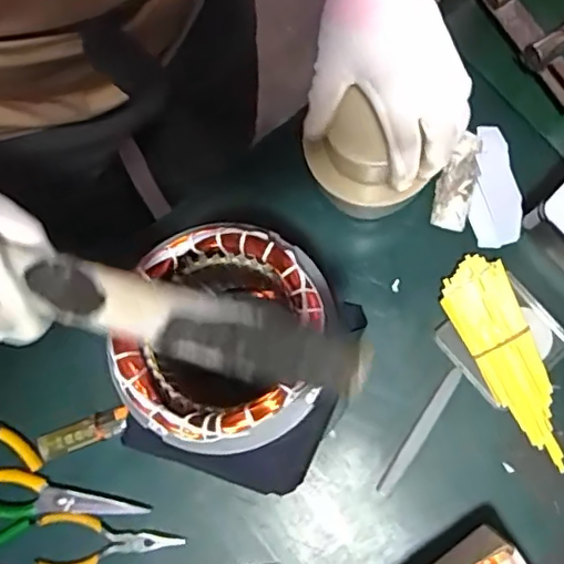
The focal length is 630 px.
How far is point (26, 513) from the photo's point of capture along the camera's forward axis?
58.1 centimetres

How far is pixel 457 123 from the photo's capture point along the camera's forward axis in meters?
0.422

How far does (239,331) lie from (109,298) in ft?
0.246

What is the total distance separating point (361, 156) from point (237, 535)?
345 mm

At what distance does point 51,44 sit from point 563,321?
1.572ft

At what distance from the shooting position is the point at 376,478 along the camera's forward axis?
572 millimetres

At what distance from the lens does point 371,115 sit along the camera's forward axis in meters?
0.457

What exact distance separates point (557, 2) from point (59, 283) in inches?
22.35

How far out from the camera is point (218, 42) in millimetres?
586

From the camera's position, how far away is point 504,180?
59.8 centimetres

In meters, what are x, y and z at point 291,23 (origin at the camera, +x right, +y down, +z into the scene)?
(0.029, -0.623, 1.474)

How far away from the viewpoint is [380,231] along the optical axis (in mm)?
604

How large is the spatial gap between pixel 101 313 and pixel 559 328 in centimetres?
42.1

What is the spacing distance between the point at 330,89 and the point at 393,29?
59mm

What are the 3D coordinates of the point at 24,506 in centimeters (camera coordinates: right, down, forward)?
(-21.4, 18.9, 58.2)

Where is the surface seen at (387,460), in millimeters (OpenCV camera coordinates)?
(98, 159, 574)

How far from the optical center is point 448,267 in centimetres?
58.1

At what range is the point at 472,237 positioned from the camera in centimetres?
58.8
